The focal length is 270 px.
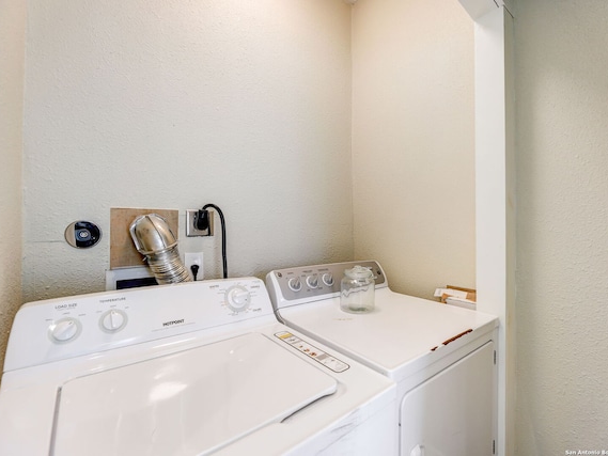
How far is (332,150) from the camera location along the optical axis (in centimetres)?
150

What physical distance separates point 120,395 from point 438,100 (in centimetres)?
144

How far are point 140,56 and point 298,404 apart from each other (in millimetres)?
1217

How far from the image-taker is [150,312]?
78 centimetres

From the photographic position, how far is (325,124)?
147 centimetres

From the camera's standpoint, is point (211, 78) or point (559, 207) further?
point (211, 78)

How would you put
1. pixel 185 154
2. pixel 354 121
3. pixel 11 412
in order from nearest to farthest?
pixel 11 412 < pixel 185 154 < pixel 354 121

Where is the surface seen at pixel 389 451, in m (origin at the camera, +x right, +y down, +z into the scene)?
(0.18, 0.46, 0.54)

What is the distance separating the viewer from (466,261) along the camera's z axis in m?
1.07

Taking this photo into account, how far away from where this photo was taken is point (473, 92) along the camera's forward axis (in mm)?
1026

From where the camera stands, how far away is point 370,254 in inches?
57.9

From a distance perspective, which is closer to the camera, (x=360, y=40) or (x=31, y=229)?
(x=31, y=229)

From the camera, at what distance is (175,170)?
41.3 inches

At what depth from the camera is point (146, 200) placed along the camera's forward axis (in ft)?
3.26

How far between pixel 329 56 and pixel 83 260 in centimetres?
150

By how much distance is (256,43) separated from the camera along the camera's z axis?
1.24 metres

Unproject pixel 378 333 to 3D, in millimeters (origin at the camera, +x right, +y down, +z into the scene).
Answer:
(222, 310, 772)

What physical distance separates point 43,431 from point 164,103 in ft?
3.26

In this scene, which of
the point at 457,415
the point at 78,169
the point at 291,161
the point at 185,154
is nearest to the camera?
the point at 457,415

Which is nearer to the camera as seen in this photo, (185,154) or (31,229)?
(31,229)

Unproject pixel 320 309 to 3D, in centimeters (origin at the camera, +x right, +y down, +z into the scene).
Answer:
(7, 31, 103)

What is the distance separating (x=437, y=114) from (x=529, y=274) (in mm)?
743

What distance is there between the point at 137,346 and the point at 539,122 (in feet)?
4.73
